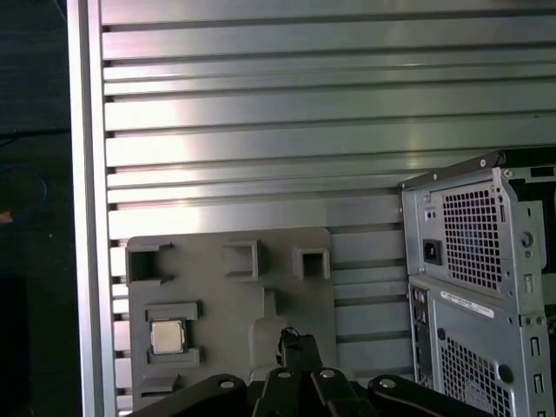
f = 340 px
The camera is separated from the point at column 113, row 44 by 0.38 metres.
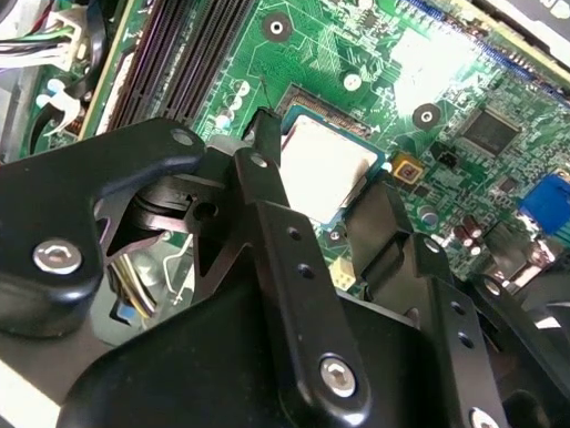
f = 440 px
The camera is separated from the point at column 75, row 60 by 0.16 metres.
